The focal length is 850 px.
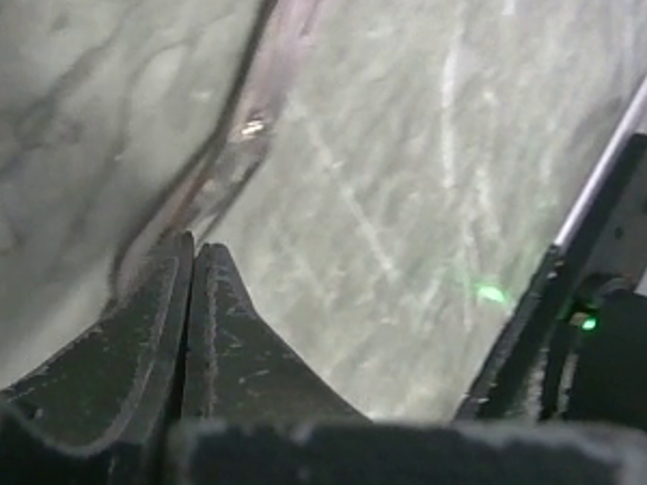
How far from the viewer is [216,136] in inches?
6.89

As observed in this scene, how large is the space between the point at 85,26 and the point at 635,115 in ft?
0.983

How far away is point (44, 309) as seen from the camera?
0.495ft

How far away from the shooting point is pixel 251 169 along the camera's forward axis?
18.7 cm

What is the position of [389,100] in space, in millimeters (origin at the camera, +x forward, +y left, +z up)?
(224, -17, 38)

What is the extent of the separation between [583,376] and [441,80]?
0.482ft

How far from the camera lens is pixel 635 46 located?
0.367 m

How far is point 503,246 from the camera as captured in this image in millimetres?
307

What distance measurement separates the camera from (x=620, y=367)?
0.328m

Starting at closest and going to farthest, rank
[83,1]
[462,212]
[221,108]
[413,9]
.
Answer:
[83,1]
[221,108]
[413,9]
[462,212]

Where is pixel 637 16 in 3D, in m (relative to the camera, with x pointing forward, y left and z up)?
(0.358, -0.130, 0.095)

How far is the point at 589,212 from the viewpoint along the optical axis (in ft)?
1.193

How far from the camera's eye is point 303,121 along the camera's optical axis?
198mm

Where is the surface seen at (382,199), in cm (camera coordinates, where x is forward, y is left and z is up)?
(23.5, -1.6, 1.2)

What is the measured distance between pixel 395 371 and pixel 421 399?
0.024 metres

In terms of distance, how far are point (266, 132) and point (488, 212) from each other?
0.123 meters

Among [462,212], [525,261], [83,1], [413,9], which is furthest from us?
[525,261]

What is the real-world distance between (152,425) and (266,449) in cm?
4.1

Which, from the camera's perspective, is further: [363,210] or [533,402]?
[533,402]

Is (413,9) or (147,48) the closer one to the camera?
(147,48)

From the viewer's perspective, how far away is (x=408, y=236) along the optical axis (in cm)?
25.1

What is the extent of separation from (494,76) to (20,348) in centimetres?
17.7

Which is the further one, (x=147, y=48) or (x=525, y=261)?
(x=525, y=261)
